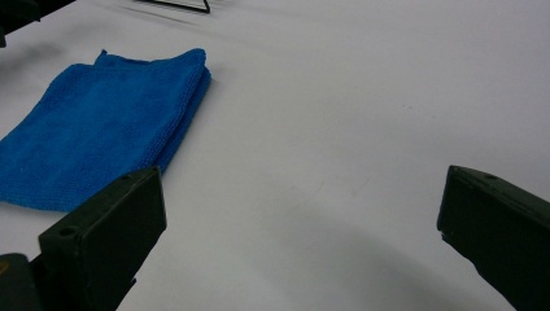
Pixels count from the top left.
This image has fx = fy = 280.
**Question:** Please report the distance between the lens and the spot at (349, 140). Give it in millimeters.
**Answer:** 178 millimeters

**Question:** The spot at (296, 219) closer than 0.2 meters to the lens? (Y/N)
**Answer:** Y

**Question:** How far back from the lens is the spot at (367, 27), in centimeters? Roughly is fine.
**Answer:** 25 centimeters

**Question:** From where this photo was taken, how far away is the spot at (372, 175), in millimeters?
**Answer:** 159 millimeters

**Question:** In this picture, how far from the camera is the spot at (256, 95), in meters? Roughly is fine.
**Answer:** 0.23 meters

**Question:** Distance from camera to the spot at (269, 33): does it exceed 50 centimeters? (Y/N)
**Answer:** N

